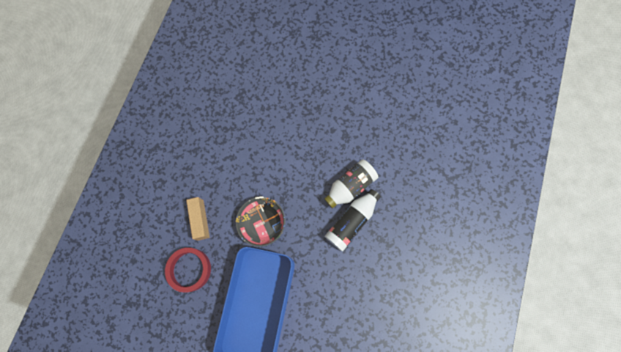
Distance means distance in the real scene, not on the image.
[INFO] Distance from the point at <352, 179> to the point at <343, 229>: 11 centimeters
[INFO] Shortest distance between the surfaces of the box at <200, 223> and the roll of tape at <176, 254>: 2 centimeters
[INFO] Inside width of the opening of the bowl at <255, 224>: 11 centimeters
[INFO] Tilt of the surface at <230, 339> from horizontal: 0°
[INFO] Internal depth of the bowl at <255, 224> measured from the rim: 3 centimeters
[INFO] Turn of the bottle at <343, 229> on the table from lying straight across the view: 49°
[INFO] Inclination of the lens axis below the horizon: 75°
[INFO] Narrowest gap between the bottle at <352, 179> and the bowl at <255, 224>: 10 centimeters
